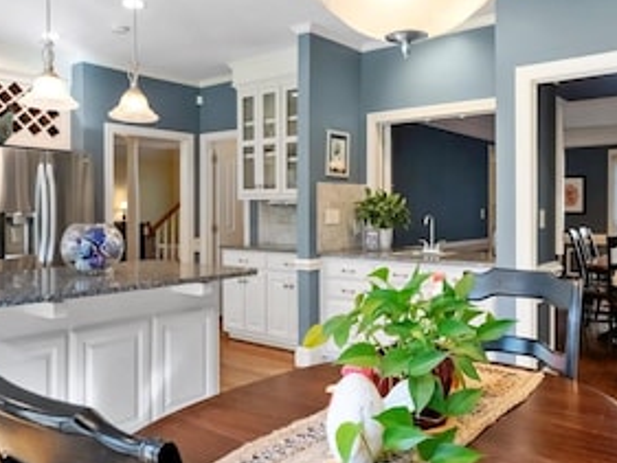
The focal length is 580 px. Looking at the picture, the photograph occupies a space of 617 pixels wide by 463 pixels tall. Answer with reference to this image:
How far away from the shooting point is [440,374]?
135 cm

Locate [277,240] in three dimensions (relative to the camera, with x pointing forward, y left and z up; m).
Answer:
(5.87, 0.30, -0.08)

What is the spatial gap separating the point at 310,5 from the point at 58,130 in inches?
106

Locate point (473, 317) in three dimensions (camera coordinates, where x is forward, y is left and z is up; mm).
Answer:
(1349, -383, -198)

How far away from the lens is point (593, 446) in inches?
48.6

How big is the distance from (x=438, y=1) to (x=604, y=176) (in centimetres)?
829

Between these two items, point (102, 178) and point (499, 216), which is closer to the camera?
point (499, 216)

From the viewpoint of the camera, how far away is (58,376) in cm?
270

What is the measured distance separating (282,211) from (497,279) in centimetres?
393

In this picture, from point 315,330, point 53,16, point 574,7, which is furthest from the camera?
point 53,16

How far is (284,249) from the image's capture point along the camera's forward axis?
5367 mm

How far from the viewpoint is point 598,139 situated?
8.35 m

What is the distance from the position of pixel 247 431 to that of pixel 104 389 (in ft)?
5.81

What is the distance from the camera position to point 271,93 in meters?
5.29

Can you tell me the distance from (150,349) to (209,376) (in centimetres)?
43

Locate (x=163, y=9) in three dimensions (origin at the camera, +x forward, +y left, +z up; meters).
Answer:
(4.13, 1.02, 1.58)

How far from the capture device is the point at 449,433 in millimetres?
1137

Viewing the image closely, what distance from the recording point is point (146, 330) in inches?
120

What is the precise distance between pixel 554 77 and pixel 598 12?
1.30 ft

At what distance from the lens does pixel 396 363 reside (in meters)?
1.17

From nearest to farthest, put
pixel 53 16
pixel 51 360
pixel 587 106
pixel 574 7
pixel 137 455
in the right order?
pixel 137 455, pixel 51 360, pixel 574 7, pixel 53 16, pixel 587 106

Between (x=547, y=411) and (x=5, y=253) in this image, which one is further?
(x=5, y=253)

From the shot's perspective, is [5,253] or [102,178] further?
[102,178]
